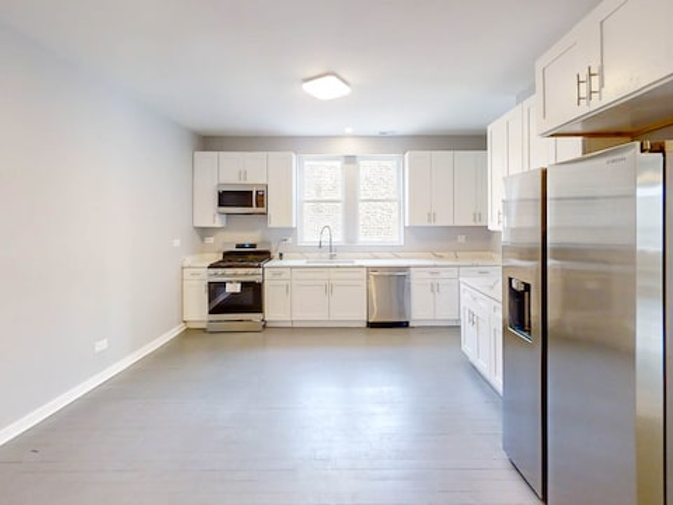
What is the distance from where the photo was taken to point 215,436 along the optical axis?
2.92 metres

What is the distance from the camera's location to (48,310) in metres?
3.33

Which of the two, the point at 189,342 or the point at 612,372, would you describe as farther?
the point at 189,342

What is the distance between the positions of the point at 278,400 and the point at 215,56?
269cm

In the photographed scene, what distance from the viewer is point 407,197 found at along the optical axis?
247 inches

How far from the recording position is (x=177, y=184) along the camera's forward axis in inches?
228

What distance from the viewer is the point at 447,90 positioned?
429 centimetres

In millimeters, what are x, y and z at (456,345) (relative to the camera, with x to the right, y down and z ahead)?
(1360, 1055, 5034)

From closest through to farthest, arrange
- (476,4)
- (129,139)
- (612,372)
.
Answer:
(612,372) → (476,4) → (129,139)

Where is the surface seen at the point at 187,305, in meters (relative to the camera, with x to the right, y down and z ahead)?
(-1.97, 0.69, 5.96)

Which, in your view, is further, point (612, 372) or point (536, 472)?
point (536, 472)

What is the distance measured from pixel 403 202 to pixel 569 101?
14.3 feet

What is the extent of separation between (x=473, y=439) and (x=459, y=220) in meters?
3.85

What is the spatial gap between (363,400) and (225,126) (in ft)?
13.5

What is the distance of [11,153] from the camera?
9.71ft

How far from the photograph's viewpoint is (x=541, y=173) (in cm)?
209

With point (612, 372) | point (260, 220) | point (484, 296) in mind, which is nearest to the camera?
point (612, 372)

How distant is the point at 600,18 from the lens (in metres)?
1.99

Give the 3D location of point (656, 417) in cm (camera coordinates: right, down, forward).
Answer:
(103, 53, 142)

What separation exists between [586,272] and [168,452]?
250 cm

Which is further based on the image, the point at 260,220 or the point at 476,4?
the point at 260,220

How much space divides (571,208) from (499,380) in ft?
6.57

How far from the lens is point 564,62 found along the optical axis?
2.36 m
